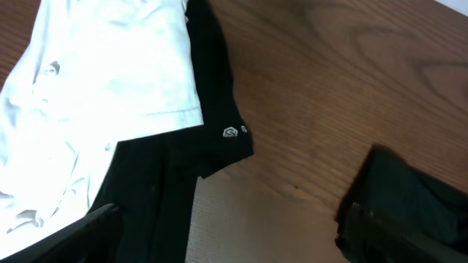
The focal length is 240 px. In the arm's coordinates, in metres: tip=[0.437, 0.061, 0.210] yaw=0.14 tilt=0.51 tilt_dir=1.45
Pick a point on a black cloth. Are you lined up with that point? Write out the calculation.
Black cloth: pixel (413, 200)
Going straight down, the gripper lands at: (212, 165)
Error right in the image ≈ 0.295 m
Error up in the image ≈ -0.057 m
Image right, in the arm's axes = (cos(yaw), sin(yaw)) = (cos(0.14), sin(0.14)) = (0.990, 0.140)
Image up, in the arm's axes = (-sin(yaw), cos(yaw)) = (-0.140, 0.990)
Move = error right · image right + error up · image up = 0.295 · (0.990, 0.140) + (-0.057) · (-0.140, 0.990) = (0.300, -0.015) m
Target = tip + move = (0.437, 0.061) + (0.300, -0.015) = (0.737, 0.046) m
Length of the move = √(0.300² + (-0.015)²) = 0.300 m
Lined up (within 0.02 m)? 0.300 ≥ 0.02, so no
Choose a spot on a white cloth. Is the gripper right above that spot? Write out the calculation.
White cloth: pixel (99, 90)
Going straight down, the gripper lands at: (212, 165)
Error right in the image ≈ -0.128 m
Error up in the image ≈ 0.085 m
Image right, in the arm's axes = (cos(yaw), sin(yaw)) = (cos(0.14), sin(0.14)) = (0.990, 0.140)
Image up, in the arm's axes = (-sin(yaw), cos(yaw)) = (-0.140, 0.990)
Move = error right · image right + error up · image up = -0.128 · (0.990, 0.140) + 0.085 · (-0.140, 0.990) = (-0.139, 0.066) m
Target = tip + move = (0.437, 0.061) + (-0.139, 0.066) = (0.298, 0.127) m
Length of the move = √((-0.139)² + 0.066²) = 0.154 m
Lined up (within 0.02 m)? 0.154 ≥ 0.02, so no
